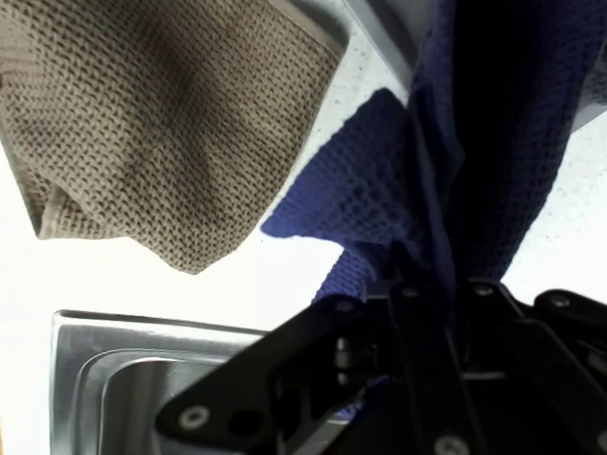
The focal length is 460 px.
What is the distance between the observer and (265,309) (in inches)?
14.97

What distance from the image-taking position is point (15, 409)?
42.3 centimetres

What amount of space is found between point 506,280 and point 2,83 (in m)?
0.37

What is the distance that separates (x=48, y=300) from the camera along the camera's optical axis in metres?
0.36

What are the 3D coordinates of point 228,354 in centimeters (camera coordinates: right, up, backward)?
(-6.4, -11.0, -40.4)

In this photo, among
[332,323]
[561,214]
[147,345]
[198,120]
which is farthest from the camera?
[147,345]

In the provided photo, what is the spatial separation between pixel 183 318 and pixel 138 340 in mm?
43

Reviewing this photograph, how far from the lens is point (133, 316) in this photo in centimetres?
37.5

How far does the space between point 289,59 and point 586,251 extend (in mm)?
291

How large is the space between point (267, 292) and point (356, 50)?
0.638 feet

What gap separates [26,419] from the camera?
0.43 meters

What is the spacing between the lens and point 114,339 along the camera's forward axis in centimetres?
38.5

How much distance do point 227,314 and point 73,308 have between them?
11.6 cm

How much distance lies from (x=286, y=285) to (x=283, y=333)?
0.26 meters

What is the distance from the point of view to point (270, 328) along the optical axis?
390mm

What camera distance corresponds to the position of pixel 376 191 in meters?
0.14

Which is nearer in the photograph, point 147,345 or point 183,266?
point 183,266

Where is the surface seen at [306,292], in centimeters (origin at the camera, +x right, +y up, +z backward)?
(0.3, -5.3, -37.3)

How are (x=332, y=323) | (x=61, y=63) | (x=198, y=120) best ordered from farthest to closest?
(x=198, y=120)
(x=61, y=63)
(x=332, y=323)

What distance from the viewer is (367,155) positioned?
14.4 centimetres

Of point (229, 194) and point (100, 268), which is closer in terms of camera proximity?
point (229, 194)

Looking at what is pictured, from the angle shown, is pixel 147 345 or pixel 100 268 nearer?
pixel 100 268

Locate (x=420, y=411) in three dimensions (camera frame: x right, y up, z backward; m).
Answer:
(0.019, -0.030, -0.076)
